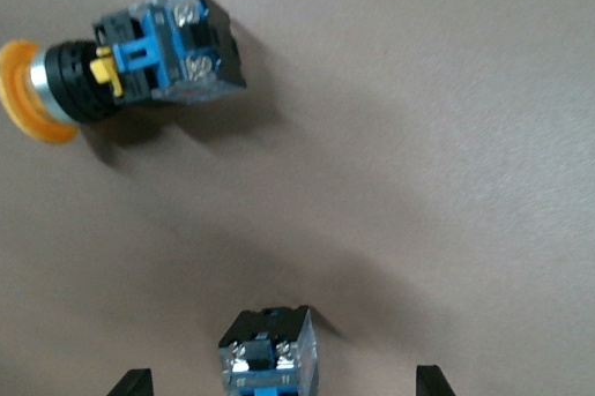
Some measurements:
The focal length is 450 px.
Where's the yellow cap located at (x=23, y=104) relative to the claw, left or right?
Looks like left.
